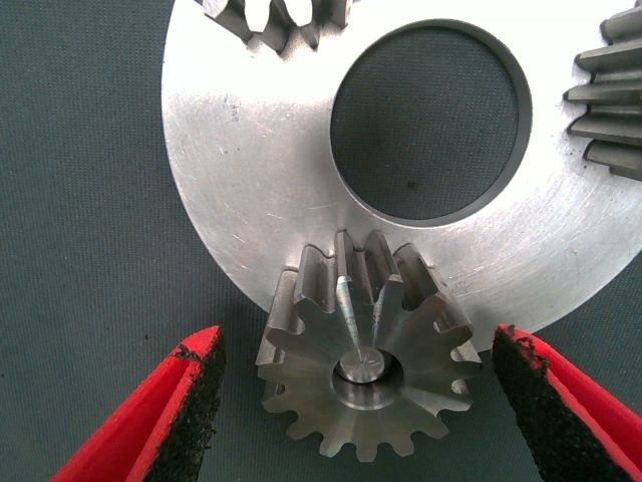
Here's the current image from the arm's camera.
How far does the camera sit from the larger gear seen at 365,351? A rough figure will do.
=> 9 cm
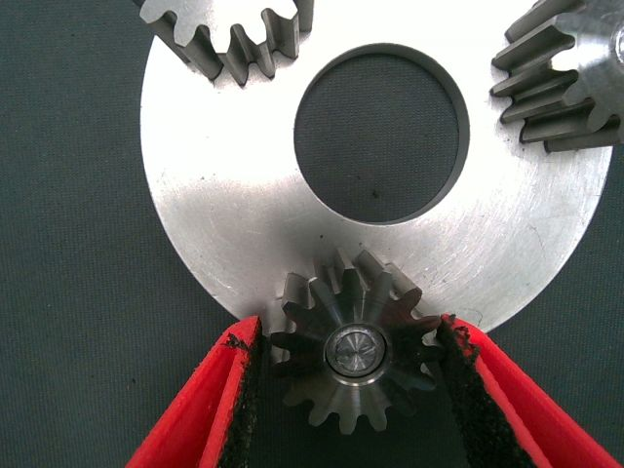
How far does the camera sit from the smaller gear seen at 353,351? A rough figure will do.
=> 9 cm
